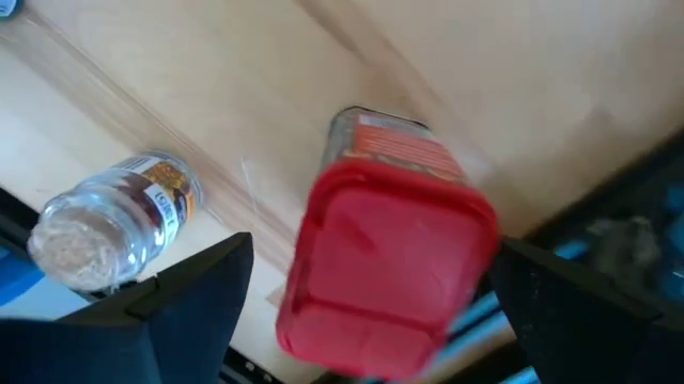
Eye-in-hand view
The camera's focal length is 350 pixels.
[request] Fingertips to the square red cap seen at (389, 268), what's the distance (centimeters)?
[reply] 2.2
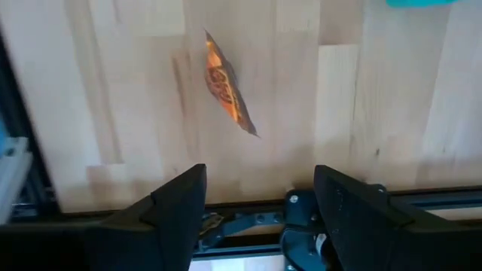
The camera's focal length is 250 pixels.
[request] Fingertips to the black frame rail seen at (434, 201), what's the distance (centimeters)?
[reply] 32.9
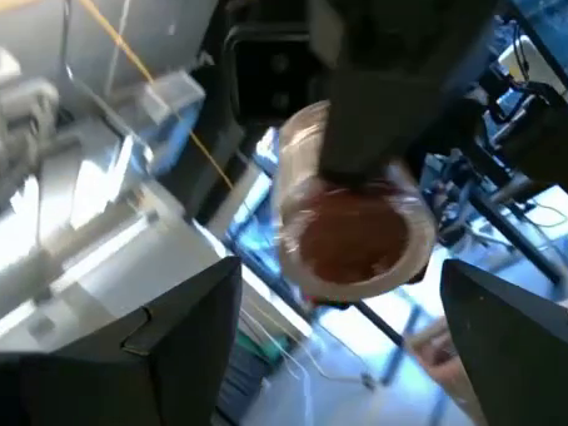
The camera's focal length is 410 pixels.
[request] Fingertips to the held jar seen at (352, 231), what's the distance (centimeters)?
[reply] 1.6
